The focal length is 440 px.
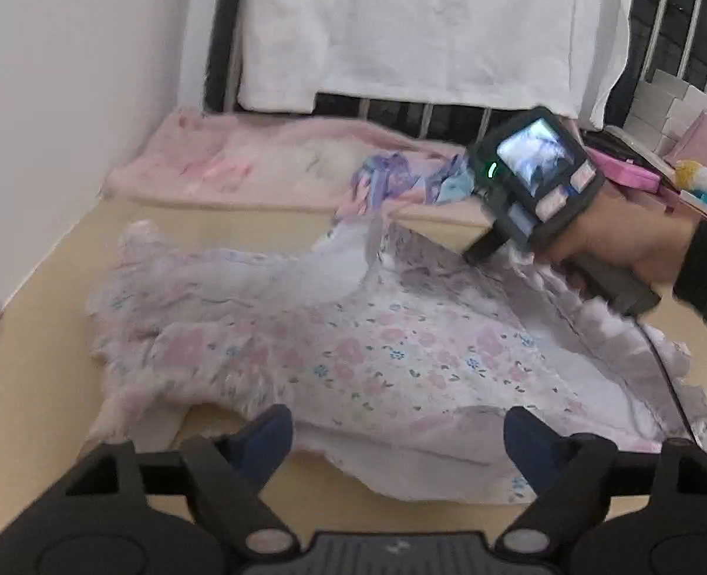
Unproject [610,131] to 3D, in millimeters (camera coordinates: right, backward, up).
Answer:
(575, -827, 367)

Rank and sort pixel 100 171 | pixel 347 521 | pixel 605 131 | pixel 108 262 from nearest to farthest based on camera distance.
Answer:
pixel 347 521 → pixel 108 262 → pixel 100 171 → pixel 605 131

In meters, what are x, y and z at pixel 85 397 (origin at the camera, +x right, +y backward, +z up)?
(-0.173, -0.234, -0.067)

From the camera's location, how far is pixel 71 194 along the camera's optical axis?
416 mm

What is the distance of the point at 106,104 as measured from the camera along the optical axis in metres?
0.473

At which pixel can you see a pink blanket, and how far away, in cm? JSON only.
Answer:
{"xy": [235, 161], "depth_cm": 59.8}

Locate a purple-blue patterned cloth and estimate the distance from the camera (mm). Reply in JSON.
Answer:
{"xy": [393, 178], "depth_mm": 587}

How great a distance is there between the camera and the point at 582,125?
0.800 metres

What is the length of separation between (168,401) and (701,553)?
0.248m

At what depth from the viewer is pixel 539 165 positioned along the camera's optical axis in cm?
27.0

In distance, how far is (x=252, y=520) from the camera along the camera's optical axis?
6.4 centimetres

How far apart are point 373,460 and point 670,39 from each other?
120.7 cm

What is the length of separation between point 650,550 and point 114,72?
656 mm

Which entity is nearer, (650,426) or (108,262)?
(650,426)

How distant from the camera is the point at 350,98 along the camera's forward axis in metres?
0.810

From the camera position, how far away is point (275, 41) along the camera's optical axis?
0.656 metres

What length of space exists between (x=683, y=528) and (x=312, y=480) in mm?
196

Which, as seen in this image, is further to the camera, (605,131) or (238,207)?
(605,131)

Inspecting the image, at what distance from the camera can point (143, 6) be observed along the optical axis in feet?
1.639
